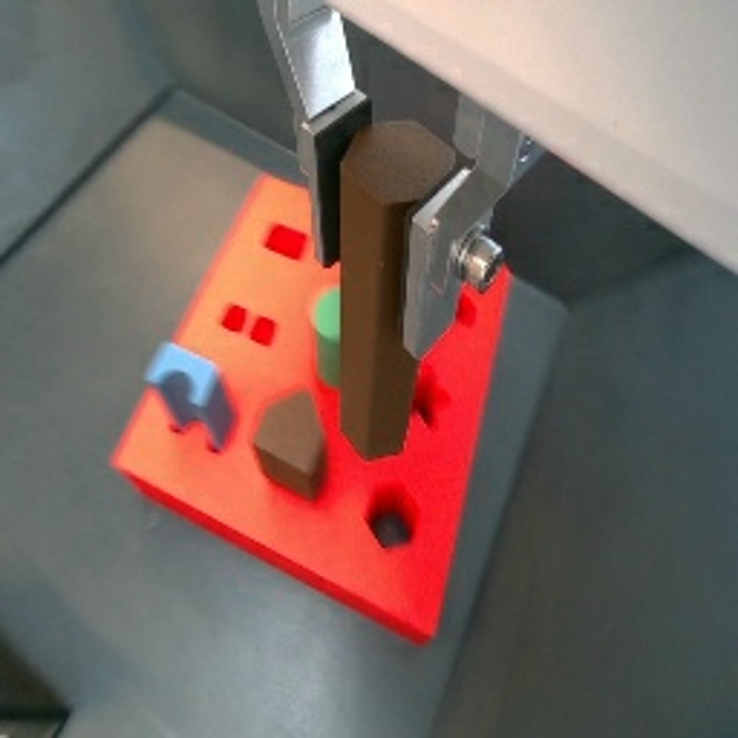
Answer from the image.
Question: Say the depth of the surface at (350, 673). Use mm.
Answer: 303 millimetres, roughly.

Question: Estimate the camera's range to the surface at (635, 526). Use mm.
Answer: It's about 267 millimetres away.

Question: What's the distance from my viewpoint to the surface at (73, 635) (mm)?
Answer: Depth: 309 millimetres.

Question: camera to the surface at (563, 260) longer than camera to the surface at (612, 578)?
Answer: yes

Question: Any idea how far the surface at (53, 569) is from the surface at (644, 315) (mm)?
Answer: It comes to 465 millimetres.

